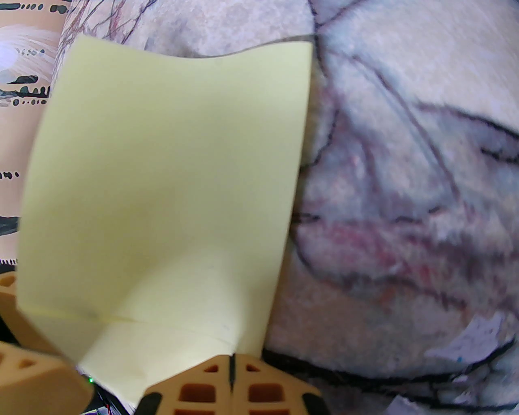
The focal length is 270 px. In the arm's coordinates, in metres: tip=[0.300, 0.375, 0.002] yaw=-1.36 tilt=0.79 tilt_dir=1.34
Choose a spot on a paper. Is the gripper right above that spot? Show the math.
Paper: at (157, 208)
Spot straight below the gripper: (241, 345)
Offset right in the picture ~ -0.026 m
Offset up in the picture ~ 0.050 m
Picture right, in the arm's axes = (cos(yaw), sin(yaw)) = (cos(-1.36), sin(-1.36)) = (0.209, -0.978)
Picture up, in the arm's axes = (-sin(yaw), cos(yaw)) = (0.978, 0.209)
Move = offset right * picture right + offset up * picture up = -0.026 * (0.209, -0.978) + 0.050 * (0.978, 0.209) = (0.043, 0.036) m
Target = tip + move = (0.300, 0.375) + (0.043, 0.036) = (0.343, 0.411) m
Distance to move = sqrt(0.043**2 + 0.036**2) = 0.056 m
Lined up (within 0.02 m)? 0.056 >= 0.02, so no
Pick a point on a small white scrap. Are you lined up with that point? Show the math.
Small white scrap: at (400, 405)
Spot straight below the gripper: (241, 345)
Offset right in the picture ~ 0.061 m
Offset up in the picture ~ -0.001 m
Picture right, in the arm's axes = (cos(yaw), sin(yaw)) = (cos(-1.36), sin(-1.36)) = (0.209, -0.978)
Picture up, in the arm's axes = (-sin(yaw), cos(yaw)) = (0.978, 0.209)
Move = offset right * picture right + offset up * picture up = 0.061 * (0.209, -0.978) + (-0.001) * (0.978, 0.209) = (0.012, -0.060) m
Target = tip + move = (0.300, 0.375) + (0.012, -0.060) = (0.312, 0.315) m
Distance to move = sqrt(0.012**2 + (-0.060)**2) = 0.061 m
Lined up (within 0.02 m)? 0.061 >= 0.02, so no
